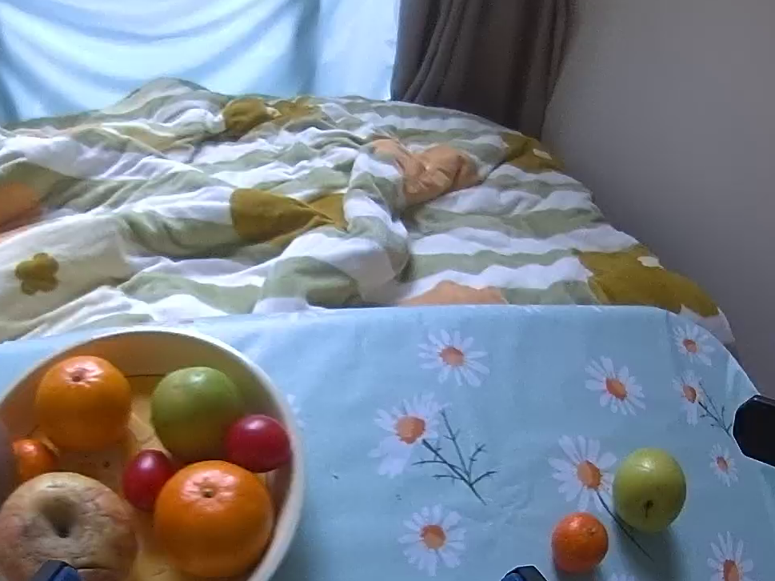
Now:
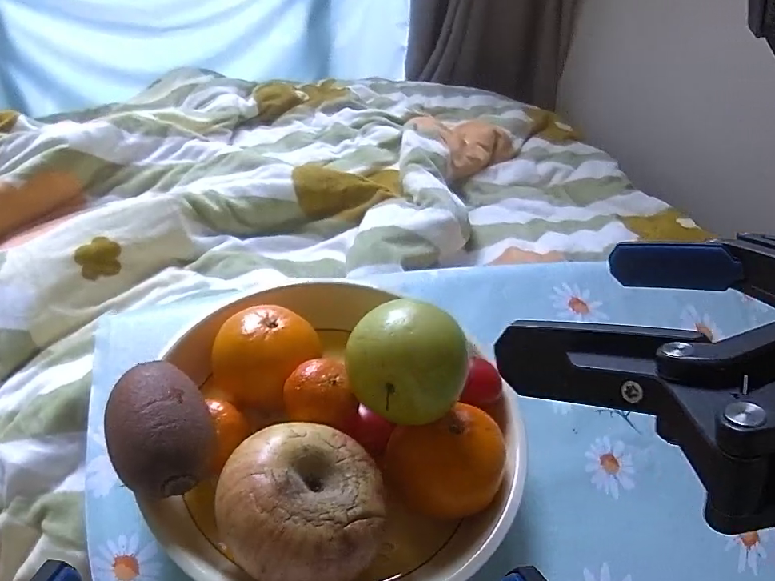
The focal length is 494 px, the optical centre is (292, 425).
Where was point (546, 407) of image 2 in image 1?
[372, 469]
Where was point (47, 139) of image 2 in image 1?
[8, 152]
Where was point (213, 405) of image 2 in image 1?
[24, 447]
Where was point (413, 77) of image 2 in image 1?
[397, 96]
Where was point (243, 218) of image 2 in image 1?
[178, 240]
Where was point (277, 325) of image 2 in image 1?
[87, 379]
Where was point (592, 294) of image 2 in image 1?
[475, 342]
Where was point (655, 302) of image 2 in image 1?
[555, 353]
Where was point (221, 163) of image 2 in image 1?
[169, 182]
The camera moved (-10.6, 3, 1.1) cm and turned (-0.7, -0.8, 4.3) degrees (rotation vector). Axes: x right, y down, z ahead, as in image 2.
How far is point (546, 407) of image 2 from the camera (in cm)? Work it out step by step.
Match in image 1: (372, 469)
Lens distortion: too large to triangulate
Depth ≈ 27.9 cm
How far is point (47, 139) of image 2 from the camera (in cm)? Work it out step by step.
Match in image 1: (8, 152)
Lens distortion: too large to triangulate
Depth ≈ 62.6 cm
